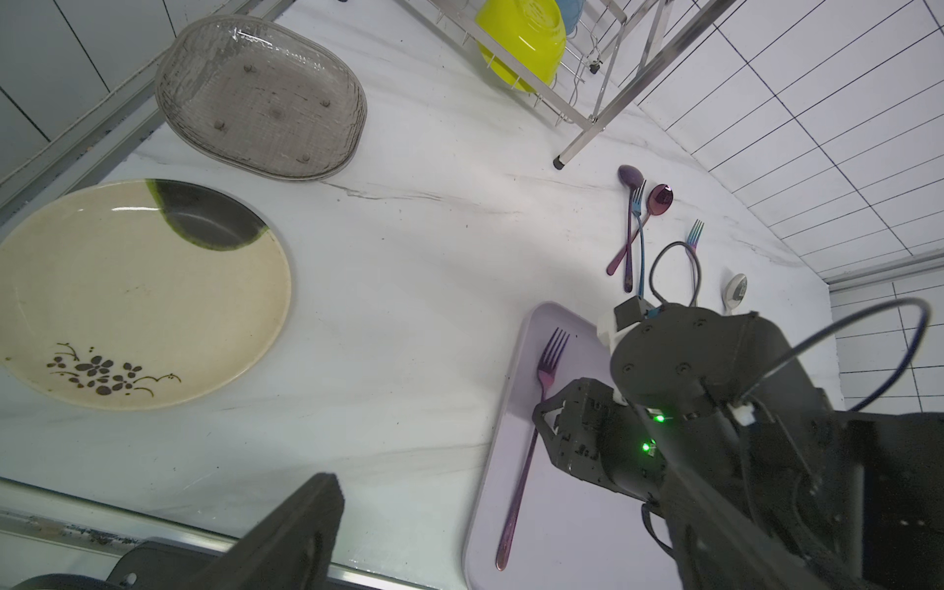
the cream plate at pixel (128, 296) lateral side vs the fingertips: left
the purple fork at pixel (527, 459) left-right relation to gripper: right
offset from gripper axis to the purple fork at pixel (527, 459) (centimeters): 4.6 to the right and 19.6 down
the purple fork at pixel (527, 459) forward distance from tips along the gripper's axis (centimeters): 16.0
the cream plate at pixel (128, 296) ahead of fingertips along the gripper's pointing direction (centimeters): 13.6
